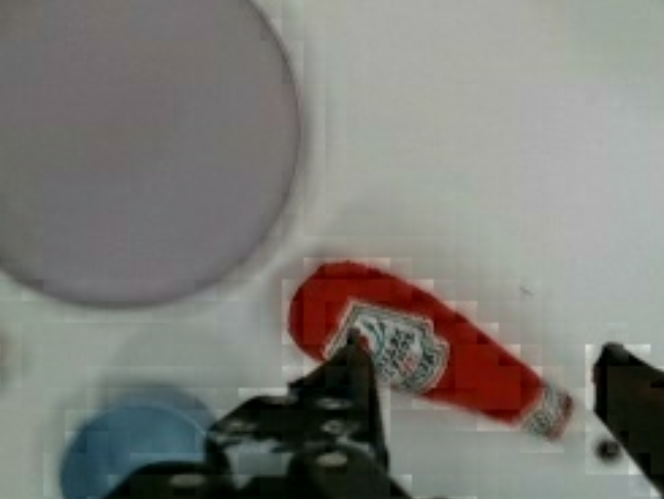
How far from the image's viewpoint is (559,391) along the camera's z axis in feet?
1.834

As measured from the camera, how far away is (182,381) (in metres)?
0.563

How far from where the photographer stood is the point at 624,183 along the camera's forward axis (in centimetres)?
57.2

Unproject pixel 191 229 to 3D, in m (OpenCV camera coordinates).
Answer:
(-0.094, -0.014, 0.556)

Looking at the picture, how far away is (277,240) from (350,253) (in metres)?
0.051

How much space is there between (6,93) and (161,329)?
7.24 inches

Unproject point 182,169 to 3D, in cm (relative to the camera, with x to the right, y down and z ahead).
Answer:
(-9.9, -5.3, 55.6)

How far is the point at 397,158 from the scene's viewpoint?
56.8cm

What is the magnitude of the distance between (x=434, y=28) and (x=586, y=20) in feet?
0.343

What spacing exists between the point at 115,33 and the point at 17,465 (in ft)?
0.956

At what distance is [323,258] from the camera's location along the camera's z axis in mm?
565

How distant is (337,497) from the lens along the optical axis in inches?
3.95

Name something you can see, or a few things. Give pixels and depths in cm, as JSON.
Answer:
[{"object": "ketchup", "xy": [426, 351], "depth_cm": 54.7}]

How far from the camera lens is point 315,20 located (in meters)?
0.566

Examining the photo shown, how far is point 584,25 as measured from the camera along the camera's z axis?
0.574m
